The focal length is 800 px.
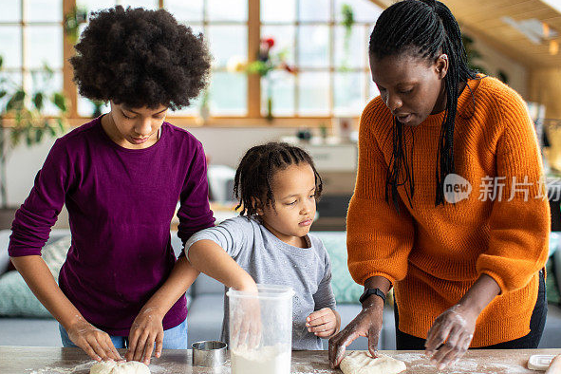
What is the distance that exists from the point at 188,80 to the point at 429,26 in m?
0.47

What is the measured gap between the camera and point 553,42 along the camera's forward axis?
484 cm

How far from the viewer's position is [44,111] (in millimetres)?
7200

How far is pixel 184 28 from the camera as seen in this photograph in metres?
1.58

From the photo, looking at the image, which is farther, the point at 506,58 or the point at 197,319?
the point at 506,58

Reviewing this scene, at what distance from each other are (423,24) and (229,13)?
19.3 ft

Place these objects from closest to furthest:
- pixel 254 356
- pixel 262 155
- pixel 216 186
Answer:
pixel 254 356, pixel 262 155, pixel 216 186

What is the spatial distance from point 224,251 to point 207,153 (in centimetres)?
537

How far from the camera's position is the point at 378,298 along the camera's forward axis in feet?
5.39

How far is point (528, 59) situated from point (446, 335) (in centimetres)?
506

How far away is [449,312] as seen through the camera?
1.45 metres

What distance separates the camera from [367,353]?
1.61m

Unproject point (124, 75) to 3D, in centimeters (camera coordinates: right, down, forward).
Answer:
(-29, -21, 149)

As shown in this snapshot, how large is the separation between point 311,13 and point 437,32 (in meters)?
5.81

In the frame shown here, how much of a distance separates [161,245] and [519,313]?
30.3 inches

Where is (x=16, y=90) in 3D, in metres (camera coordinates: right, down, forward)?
(-2.17, -0.79, 6.57)

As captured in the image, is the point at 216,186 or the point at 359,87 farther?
the point at 359,87

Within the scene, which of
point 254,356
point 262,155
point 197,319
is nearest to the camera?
point 254,356

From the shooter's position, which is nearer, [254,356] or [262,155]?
[254,356]

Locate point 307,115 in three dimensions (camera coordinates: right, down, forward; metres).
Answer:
(0.24, -0.65, 7.27)

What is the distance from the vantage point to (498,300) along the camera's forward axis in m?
1.66

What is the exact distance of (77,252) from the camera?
1.71m

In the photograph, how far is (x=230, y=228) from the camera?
1796 millimetres
